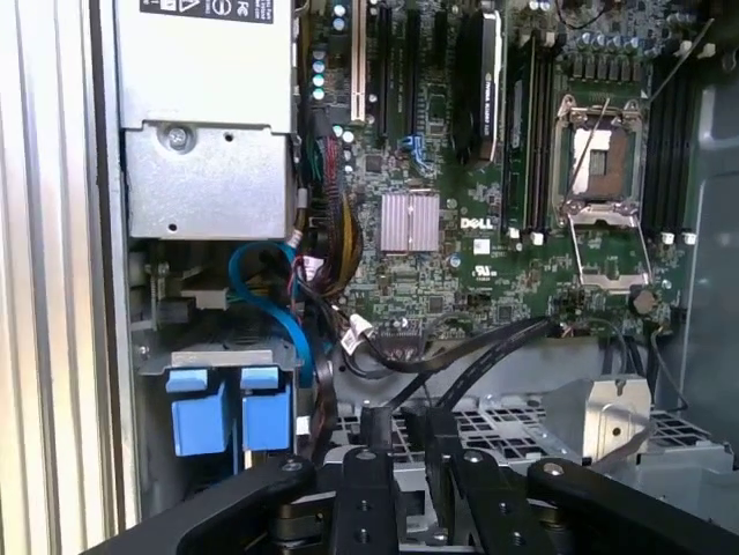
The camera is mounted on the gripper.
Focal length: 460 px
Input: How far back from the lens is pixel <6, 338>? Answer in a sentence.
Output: Pixel <6, 338> is at a depth of 0.171 metres.
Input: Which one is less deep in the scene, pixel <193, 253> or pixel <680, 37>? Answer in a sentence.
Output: Of pixel <193, 253> and pixel <680, 37>, the camera is closer to pixel <193, 253>.
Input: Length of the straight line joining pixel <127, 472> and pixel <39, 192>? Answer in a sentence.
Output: Going straight from pixel <127, 472> to pixel <39, 192> covers 0.118 metres.
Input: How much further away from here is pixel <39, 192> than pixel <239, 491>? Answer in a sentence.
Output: With pixel <239, 491> set to zero depth, pixel <39, 192> sits at 0.068 metres.
